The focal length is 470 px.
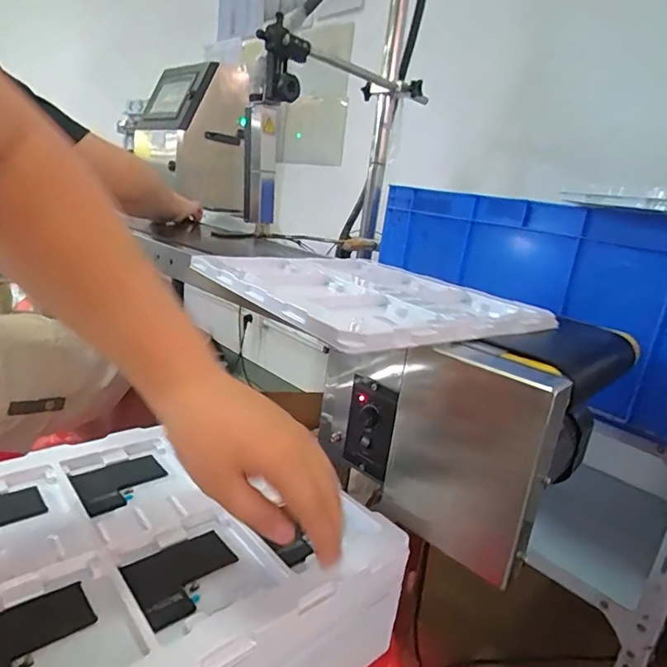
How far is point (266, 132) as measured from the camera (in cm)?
88.4

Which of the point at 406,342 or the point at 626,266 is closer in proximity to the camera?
the point at 406,342

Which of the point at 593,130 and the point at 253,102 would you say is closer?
the point at 253,102

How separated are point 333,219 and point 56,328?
4.706 feet

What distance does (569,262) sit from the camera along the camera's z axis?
2.271 ft

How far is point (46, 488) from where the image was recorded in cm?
41.9

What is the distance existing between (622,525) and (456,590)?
0.395m

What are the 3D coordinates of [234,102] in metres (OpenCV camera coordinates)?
(-0.429, -1.003, 2.060)

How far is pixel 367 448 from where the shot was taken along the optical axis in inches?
18.62

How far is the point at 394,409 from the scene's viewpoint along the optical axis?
0.455m

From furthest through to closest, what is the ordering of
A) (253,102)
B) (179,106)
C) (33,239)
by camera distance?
(179,106), (253,102), (33,239)

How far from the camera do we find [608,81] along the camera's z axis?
2.614 ft

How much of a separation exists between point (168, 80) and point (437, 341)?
6.325ft

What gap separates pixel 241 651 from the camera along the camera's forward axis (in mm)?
291

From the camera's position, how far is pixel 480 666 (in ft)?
3.053

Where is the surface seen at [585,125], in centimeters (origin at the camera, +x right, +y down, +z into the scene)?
(51.1, -42.2, 96.0)

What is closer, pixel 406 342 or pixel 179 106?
pixel 406 342

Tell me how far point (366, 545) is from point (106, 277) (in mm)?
279

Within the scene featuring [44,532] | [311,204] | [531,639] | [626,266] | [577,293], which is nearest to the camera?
[44,532]

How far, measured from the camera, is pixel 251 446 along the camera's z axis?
0.920 ft

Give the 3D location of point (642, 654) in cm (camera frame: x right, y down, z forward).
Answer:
(45.6, 47.3, 69.9)

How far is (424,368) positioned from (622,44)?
0.570m

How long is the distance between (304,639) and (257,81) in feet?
2.823
